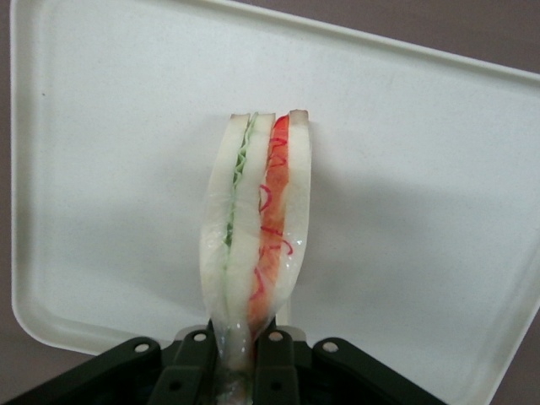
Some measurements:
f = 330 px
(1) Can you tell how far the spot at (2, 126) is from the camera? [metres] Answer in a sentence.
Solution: The picture puts the spot at (2, 126) at a depth of 0.225 m.
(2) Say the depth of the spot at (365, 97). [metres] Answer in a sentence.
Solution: Along the camera's viewing axis, the spot at (365, 97) is 0.208 m out.
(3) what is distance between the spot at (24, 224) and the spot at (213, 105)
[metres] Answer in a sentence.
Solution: The 3D distance between the spot at (24, 224) and the spot at (213, 105) comes to 0.168 m.
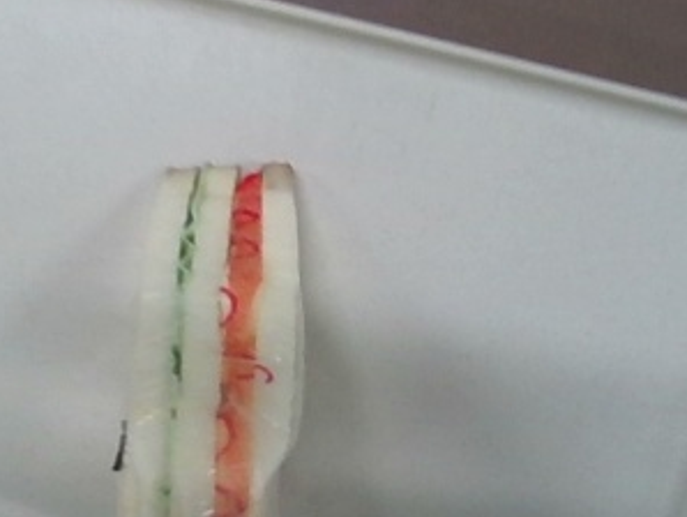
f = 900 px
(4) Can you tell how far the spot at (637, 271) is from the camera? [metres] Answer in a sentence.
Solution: The picture puts the spot at (637, 271) at a depth of 0.341 m.
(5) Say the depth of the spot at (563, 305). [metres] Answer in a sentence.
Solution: Along the camera's viewing axis, the spot at (563, 305) is 0.340 m out.
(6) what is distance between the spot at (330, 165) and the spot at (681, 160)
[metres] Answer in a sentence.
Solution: The 3D distance between the spot at (330, 165) and the spot at (681, 160) comes to 0.126 m.
